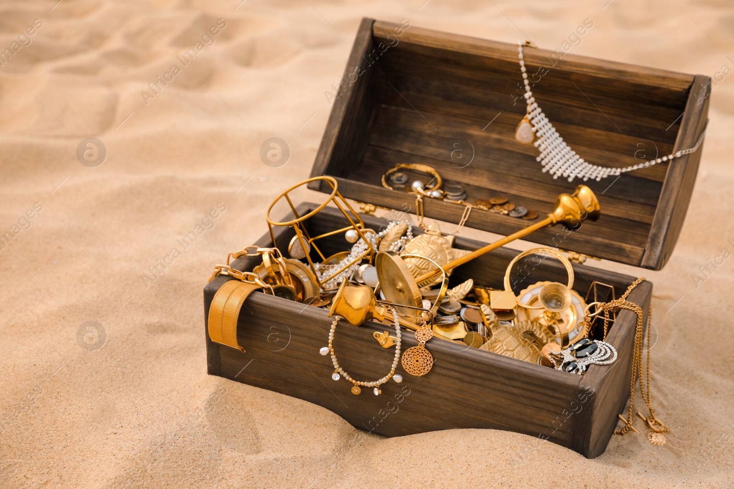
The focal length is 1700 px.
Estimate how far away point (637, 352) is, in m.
1.734
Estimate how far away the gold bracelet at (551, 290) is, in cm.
174.7
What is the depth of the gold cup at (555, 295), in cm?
172.0
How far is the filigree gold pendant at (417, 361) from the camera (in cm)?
163.5
